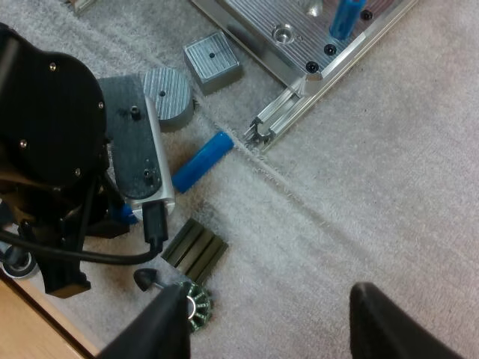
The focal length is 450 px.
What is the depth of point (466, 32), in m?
0.450
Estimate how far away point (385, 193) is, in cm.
40.8
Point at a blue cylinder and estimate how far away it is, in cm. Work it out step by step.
Pixel: (220, 145)
Edge pixels: (195, 155), (209, 169)
Apparent size = √((209 - 195)² + (169 - 155)²) = 20 px
True size ≈ 1.7 cm
Distance from the camera = focal length × true size / apparent size = 450 × 1.7 / 20 = 38.2 cm
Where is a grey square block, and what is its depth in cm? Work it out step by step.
Pixel: (213, 63)
Edge pixels: (200, 39), (225, 86)
Apparent size = √((225 - 200)² + (86 - 39)²) = 53 px
True size ≈ 4.6 cm
Distance from the camera = focal length × true size / apparent size = 450 × 4.6 / 53 = 39.1 cm
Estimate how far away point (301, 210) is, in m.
0.402
